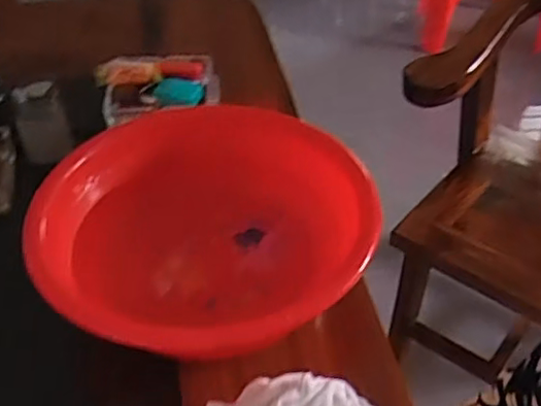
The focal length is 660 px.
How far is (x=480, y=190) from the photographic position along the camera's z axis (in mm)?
1183

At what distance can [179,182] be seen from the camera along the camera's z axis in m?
0.658

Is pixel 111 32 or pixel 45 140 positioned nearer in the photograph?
pixel 45 140

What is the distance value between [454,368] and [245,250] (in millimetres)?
795

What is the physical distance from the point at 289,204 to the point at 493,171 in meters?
0.687

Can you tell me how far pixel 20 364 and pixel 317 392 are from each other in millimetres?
286

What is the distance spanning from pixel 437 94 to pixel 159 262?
24.23 inches

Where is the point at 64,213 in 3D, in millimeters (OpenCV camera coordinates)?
(-184, 10, 602)

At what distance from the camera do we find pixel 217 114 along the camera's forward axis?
0.683 m

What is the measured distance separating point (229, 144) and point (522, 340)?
893 millimetres

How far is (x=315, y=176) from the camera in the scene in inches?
26.66

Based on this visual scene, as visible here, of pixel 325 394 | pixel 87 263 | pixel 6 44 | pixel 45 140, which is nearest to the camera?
pixel 325 394

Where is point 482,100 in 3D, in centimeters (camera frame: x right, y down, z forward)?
(40.6, -19.6, 124.1)

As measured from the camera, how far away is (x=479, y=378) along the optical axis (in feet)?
4.137

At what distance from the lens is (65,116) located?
0.761m

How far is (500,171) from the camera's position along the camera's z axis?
122.8cm

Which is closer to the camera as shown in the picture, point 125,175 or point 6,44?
point 125,175

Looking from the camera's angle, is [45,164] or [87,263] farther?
[45,164]

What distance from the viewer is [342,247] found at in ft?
2.080

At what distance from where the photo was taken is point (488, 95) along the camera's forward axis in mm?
1254

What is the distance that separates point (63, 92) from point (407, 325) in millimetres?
826

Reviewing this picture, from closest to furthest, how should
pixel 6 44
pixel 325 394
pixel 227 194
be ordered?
1. pixel 325 394
2. pixel 227 194
3. pixel 6 44

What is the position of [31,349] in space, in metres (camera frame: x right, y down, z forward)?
(-0.217, 0.134, 0.613)
